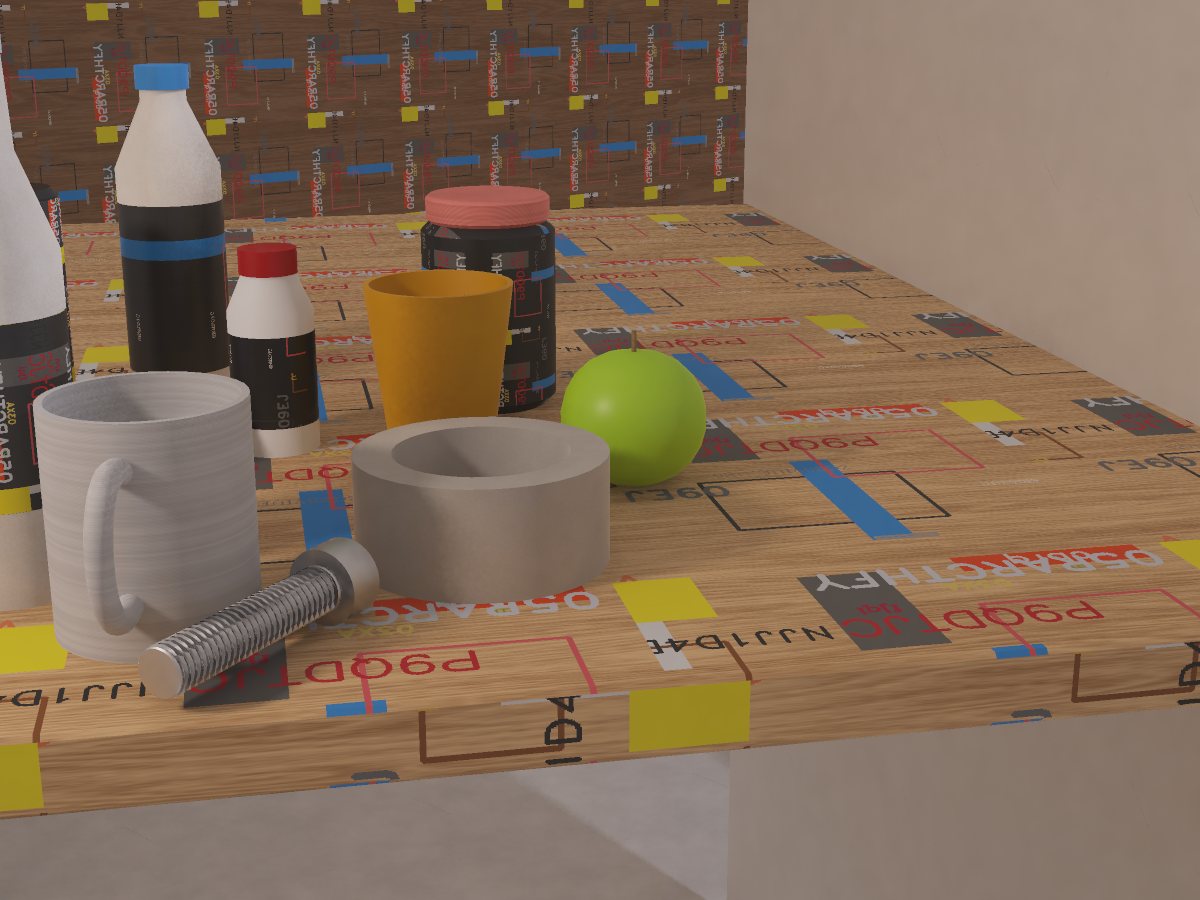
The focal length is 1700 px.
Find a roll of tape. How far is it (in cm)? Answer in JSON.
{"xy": [483, 516], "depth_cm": 67.1}
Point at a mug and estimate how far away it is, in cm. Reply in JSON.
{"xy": [155, 504], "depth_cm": 60.9}
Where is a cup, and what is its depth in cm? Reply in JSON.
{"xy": [438, 342], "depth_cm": 83.9}
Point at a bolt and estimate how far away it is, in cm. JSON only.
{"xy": [265, 617], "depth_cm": 61.5}
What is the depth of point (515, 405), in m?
0.955
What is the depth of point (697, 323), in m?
1.193
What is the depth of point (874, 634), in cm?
65.1
